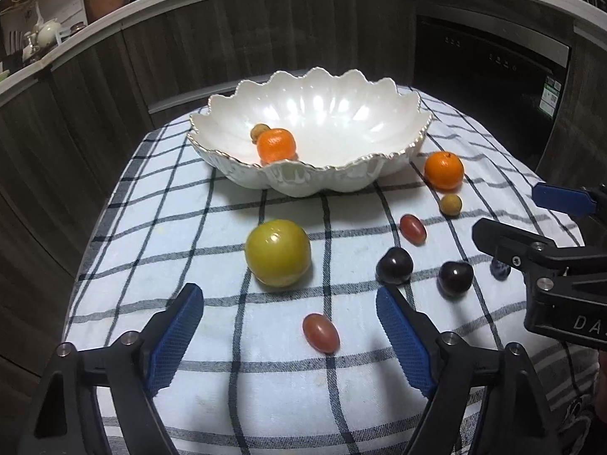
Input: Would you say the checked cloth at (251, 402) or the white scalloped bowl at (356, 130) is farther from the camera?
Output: white scalloped bowl
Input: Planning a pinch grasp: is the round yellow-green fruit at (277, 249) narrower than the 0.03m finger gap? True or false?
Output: false
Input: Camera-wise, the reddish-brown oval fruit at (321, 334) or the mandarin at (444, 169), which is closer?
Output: reddish-brown oval fruit
